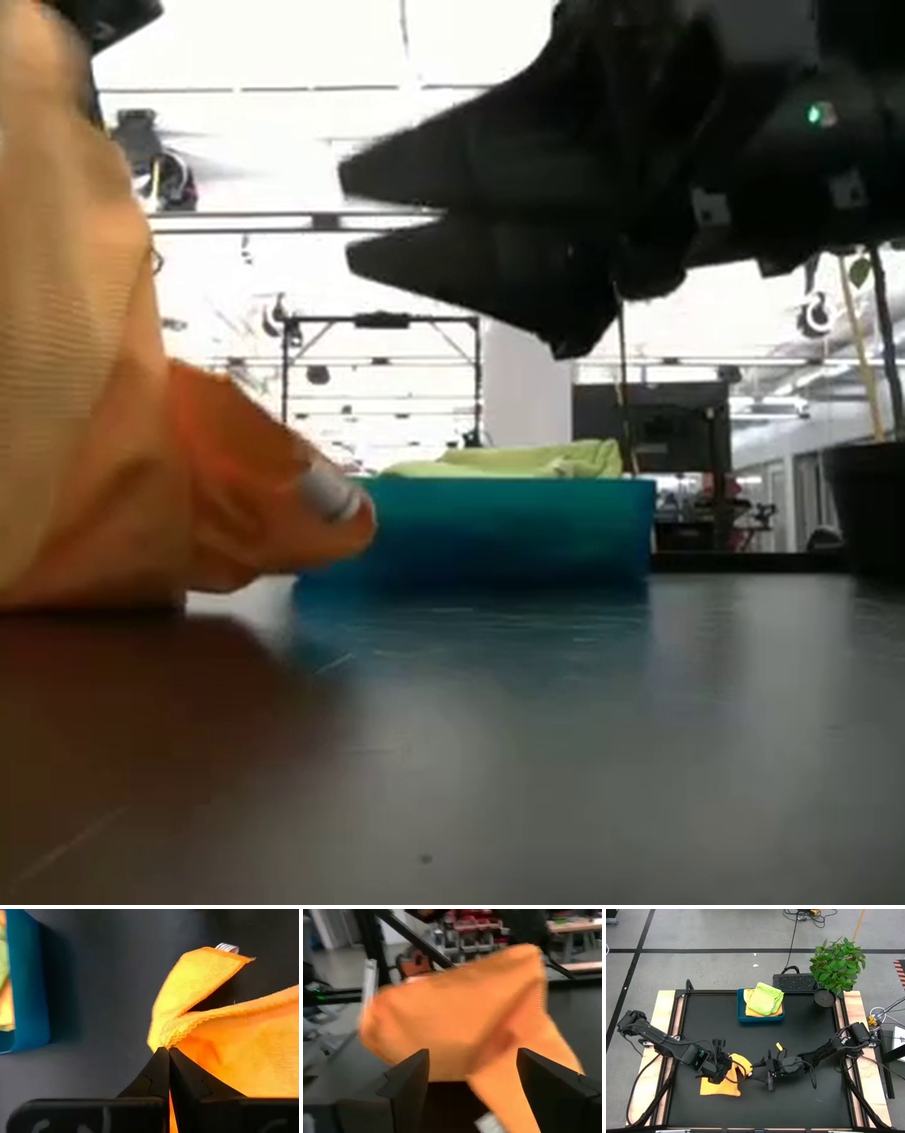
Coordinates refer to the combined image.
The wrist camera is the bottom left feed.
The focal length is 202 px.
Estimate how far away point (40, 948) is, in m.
0.359
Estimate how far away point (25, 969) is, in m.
0.319
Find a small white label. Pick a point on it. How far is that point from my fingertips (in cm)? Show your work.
Where the fingertips would meet: at (168, 1058), depth: about 11.0 cm
Small white label: at (227, 948), depth: about 23.7 cm
Ahead = object depth - fingertip depth = 23.7 - 11.0 = 12.7 cm
Right of the fingertips: about 8.2 cm
Down from the fingertips: about -10.7 cm
Total distance = sqrt(ahead^2 + right^2 + down^2) = sqrt(12.7^2 + 8.2^2 + (-10.7)^2) = 18.5 cm
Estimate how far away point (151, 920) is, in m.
0.290
